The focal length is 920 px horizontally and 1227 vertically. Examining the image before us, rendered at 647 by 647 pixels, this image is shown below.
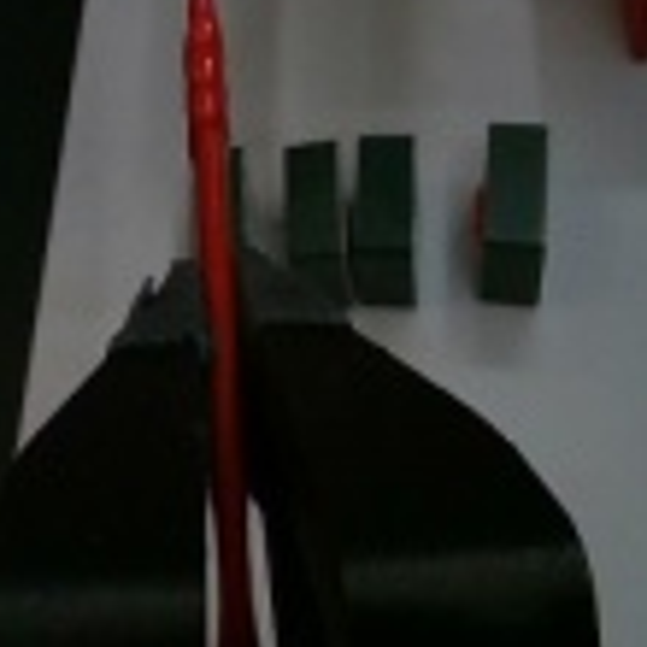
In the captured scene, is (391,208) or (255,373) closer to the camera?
(255,373)

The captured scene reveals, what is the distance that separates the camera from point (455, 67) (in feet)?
1.172

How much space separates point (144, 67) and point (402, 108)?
110 millimetres

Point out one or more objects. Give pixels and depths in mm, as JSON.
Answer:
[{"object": "sushi", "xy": [391, 202], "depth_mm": 310}]

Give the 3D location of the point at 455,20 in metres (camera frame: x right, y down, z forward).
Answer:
(0.051, -0.088, 0.363)

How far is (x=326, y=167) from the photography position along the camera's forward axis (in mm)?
317

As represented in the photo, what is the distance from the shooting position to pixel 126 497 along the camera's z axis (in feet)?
0.267

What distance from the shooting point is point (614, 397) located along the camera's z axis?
0.316 meters

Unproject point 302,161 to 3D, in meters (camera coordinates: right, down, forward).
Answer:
(-0.008, -0.042, 0.318)

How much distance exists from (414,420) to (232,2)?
312 millimetres

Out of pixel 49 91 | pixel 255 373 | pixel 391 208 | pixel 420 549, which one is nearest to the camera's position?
pixel 420 549

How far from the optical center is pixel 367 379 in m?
0.099

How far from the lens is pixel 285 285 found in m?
0.120

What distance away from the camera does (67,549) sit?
0.075 metres

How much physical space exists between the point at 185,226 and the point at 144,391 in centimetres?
26.4

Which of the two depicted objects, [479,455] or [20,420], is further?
[20,420]

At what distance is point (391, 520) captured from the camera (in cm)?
8.0
